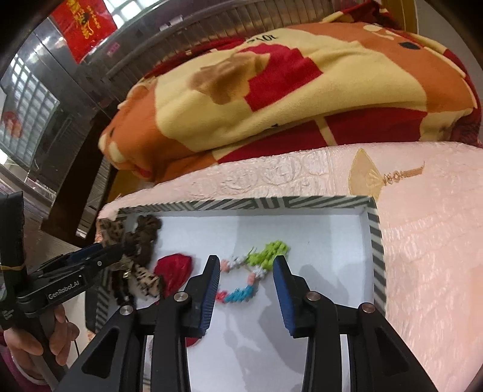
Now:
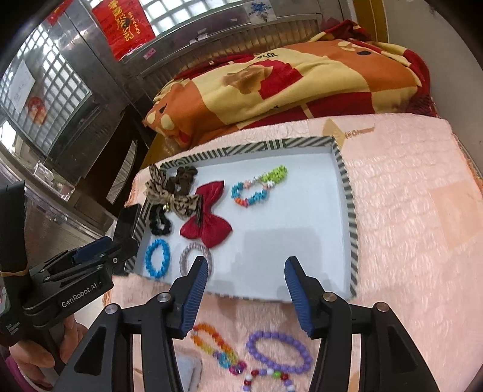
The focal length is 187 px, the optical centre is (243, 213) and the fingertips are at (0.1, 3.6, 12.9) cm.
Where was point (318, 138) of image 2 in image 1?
[344, 199]
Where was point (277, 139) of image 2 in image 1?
[275, 196]
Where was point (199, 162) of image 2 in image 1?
[161, 212]
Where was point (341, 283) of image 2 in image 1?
out of view
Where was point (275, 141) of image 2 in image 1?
[271, 198]
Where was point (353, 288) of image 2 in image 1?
out of view
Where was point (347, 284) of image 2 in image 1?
out of view
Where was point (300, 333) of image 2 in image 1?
out of view
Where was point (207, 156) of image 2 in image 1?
[170, 208]
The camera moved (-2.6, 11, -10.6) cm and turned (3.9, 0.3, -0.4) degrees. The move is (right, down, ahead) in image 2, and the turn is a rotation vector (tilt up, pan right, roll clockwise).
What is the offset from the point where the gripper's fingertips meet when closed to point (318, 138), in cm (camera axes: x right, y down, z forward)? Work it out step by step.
In image 1: (344, 199)
Lens distortion: too large to triangulate
Depth ≈ 24.6 cm
Right of the camera ≈ 11.2 cm
Down from the camera ≈ -11.3 cm
From the fingertips = (right, down, depth) − fingertips = (11.2, -11.3, 24.6) − (0.1, 3.6, 12.9) = (11.1, -14.9, 11.7) cm
Between the fingers? no
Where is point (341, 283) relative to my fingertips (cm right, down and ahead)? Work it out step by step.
In image 1: out of view, so can't triangulate
Depth ≈ 18.0 cm
Right of the camera ≈ 11.1 cm
Down from the camera ≈ 7.9 cm
From the fingertips = (right, down, depth) − fingertips = (11.1, 7.9, 18.0) − (0.1, 3.6, 12.9) = (11.0, 4.3, 5.1) cm
Between the fingers? no
